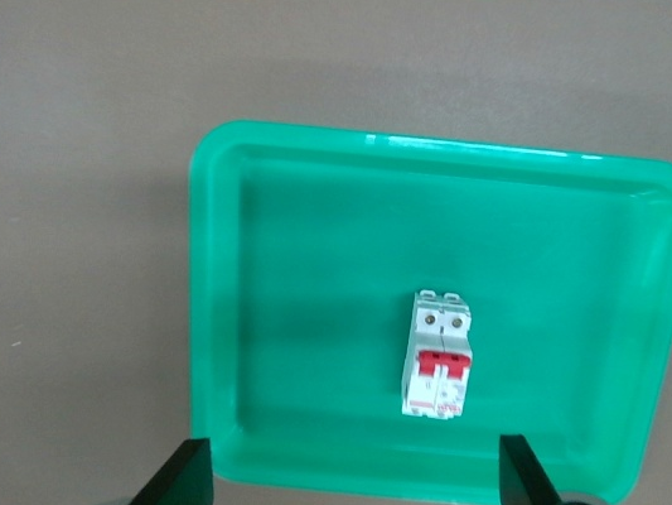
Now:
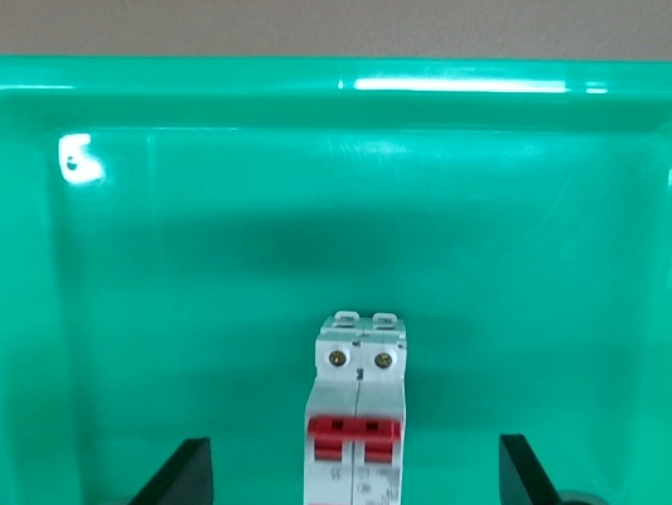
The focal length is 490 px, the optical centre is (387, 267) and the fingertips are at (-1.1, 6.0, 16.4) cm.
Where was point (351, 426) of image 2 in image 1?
[443, 358]
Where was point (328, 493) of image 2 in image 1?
[422, 395]
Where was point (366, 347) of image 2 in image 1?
[447, 314]
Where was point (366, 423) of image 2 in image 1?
[451, 357]
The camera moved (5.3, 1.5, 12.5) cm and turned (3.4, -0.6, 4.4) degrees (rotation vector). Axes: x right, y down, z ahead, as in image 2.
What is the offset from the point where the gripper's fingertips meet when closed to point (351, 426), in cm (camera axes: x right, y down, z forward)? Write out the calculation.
In image 1: (443, 358)
Lens distortion: small
With the camera's turn undone = (443, 358) rotated by (-3.4, 0.6, -4.4) degrees = (457, 384)
Disparity in x = 457 − 351 = 106 px
Pixels from centre = 457 − 387 = 70 px
Depth = (focal length × move right − pixels from centre × move ahead) / disparity = (490 × 5.3 − 70 × 12.5) / 106 = (2597 − 875) / 106 = 1722 / 106 = 16.2 cm
Right of the camera = (x − centre x) × depth / focal length = (351 − 387) × 16.2 / 490 = -1.2 cm
Down from the camera = (y − centre y) × depth / focal length = (426 − 267) × 16.2 / 490 = 5.3 cm
Offset = (right, down, depth) − fingertips = (-1.2, 5.3, 16.2) − (-1.1, 6.0, 16.4) = (-0.1, -0.7, -0.2) cm
Between the fingers? yes
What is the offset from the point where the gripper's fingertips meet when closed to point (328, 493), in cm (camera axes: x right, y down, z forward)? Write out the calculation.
In image 1: (422, 395)
Lens distortion: small
With the camera's turn undone = (422, 395) rotated by (-3.4, 0.6, -4.4) degrees = (439, 423)
Disparity in x = 439 − 328 = 111 px
Pixels from centre = 439 − 387 = 52 px
Depth = (focal length × move right − pixels from centre × move ahead) / disparity = (490 × 5.3 − 52 × 12.5) / 111 = (2597 − 650) / 111 = 1947 / 111 = 17.5 cm
Right of the camera = (x − centre x) × depth / focal length = (328 − 387) × 17.5 / 490 = -2.1 cm
Down from the camera = (y − centre y) × depth / focal length = (493 − 267) × 17.5 / 490 = 8.1 cm
Offset = (right, down, depth) − fingertips = (-2.1, 8.1, 17.5) − (-1.1, 6.0, 16.4) = (-1.0, 2.1, 1.1) cm
Between the fingers? no
